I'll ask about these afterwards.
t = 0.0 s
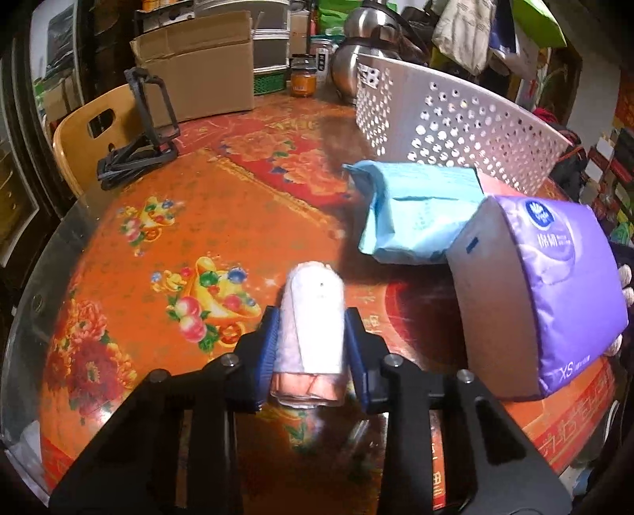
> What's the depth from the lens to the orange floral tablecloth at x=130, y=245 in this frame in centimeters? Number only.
17.0
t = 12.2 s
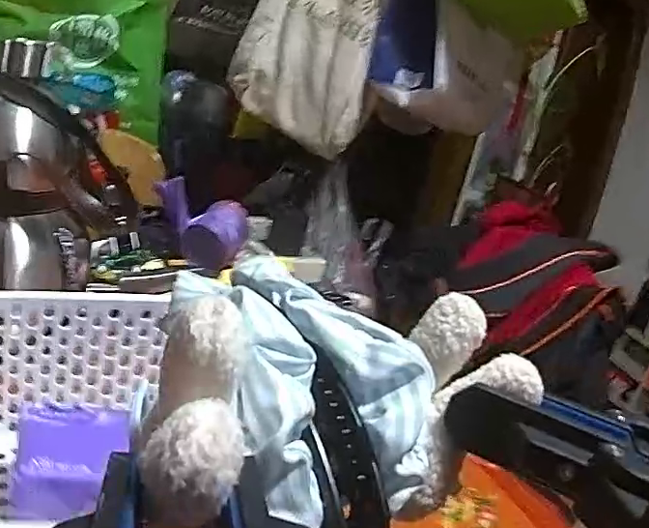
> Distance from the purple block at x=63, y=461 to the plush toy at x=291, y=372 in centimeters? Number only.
18.9
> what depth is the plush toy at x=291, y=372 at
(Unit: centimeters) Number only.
13.7
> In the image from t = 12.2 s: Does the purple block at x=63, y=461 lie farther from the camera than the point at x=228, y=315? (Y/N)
Y.
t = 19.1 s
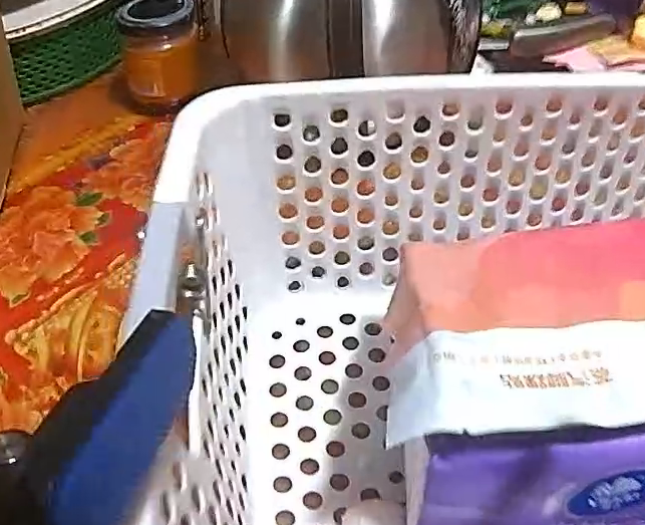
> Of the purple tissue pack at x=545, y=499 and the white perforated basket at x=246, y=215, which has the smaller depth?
purple tissue pack
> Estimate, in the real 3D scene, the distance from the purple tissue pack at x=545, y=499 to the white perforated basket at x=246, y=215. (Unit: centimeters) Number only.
16.3
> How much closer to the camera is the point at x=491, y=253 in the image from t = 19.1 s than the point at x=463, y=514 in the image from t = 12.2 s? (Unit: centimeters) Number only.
26.7
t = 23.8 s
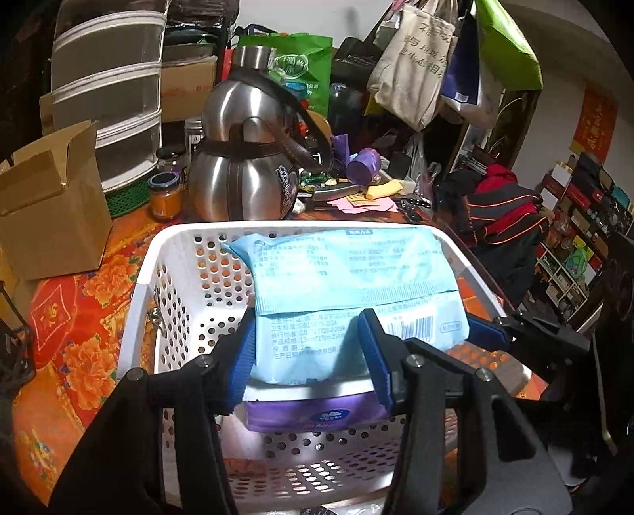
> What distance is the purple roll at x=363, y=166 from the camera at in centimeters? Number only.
50.2
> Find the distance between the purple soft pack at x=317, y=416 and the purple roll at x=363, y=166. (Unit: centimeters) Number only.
48.1
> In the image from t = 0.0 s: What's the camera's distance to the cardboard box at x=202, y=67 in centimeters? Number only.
30.2
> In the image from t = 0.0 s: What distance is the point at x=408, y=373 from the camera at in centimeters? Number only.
6.7
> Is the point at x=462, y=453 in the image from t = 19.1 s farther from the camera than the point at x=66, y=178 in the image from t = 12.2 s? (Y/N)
N.
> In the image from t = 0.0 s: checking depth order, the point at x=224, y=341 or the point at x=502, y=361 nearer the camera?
point at x=502, y=361
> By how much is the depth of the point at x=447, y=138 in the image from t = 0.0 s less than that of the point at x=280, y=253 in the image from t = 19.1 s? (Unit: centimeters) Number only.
9.6
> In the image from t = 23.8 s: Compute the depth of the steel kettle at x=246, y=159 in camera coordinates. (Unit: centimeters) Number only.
27.8
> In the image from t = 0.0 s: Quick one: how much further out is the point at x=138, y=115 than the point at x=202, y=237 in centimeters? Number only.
23.0
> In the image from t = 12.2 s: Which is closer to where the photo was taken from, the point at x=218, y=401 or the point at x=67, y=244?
point at x=218, y=401
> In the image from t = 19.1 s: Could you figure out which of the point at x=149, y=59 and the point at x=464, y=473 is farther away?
point at x=149, y=59
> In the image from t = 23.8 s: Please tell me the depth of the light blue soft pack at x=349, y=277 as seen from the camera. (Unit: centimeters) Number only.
12.8
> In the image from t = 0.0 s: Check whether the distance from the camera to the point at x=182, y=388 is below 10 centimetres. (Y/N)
Y.
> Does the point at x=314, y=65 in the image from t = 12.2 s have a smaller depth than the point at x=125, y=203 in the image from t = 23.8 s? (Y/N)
N.
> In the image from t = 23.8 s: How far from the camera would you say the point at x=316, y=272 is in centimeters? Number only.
12.4
